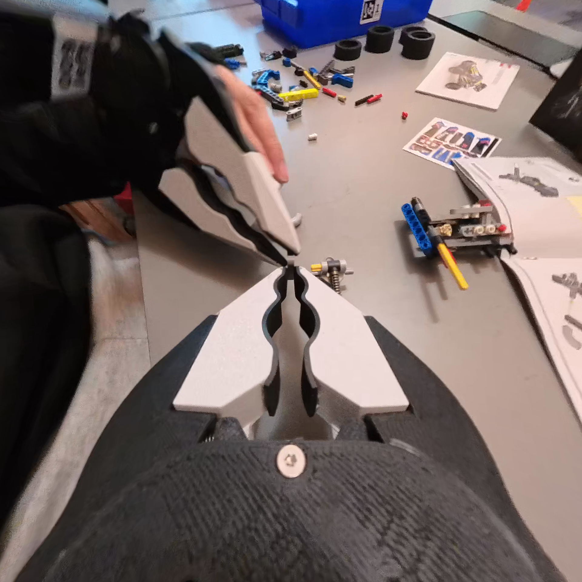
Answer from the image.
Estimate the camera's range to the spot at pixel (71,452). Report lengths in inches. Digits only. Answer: 7.1
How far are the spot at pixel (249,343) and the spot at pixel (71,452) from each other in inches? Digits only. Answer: 8.1
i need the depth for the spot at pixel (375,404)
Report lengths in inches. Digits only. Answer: 2.5
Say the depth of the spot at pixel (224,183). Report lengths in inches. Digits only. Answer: 7.5
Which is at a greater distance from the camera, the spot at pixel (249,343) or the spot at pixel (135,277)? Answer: spot at pixel (135,277)
